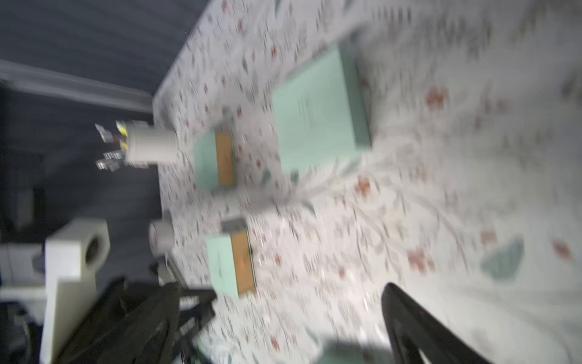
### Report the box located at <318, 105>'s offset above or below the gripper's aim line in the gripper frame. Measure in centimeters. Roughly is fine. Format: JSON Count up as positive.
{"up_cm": 6}

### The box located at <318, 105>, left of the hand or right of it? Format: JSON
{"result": "right"}

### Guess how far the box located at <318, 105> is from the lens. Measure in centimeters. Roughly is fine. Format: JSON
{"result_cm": 21}

